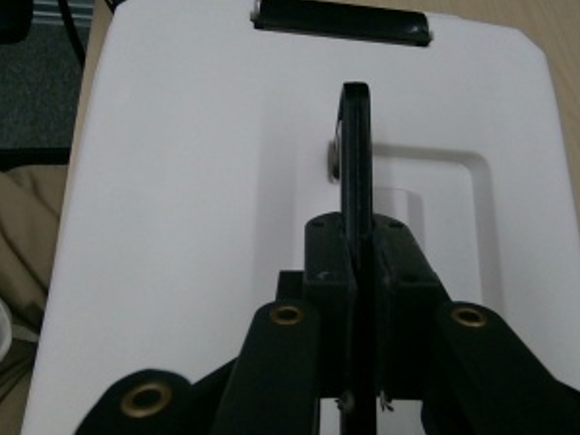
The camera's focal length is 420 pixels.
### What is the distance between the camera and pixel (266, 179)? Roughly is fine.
5 inches

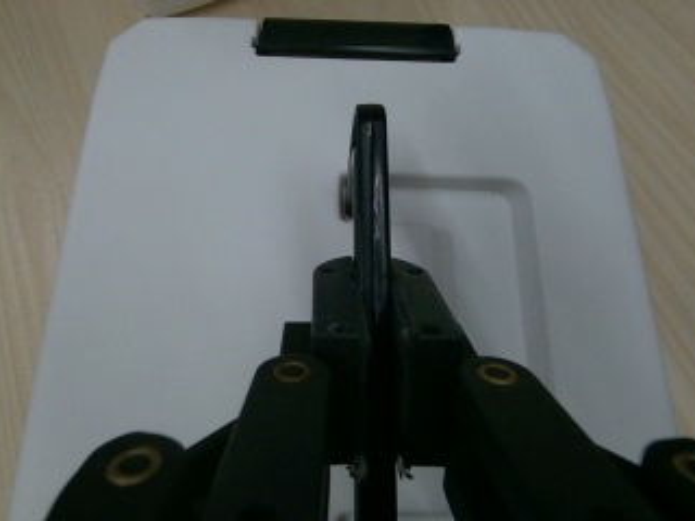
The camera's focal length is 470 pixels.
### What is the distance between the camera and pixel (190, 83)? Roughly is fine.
7 inches

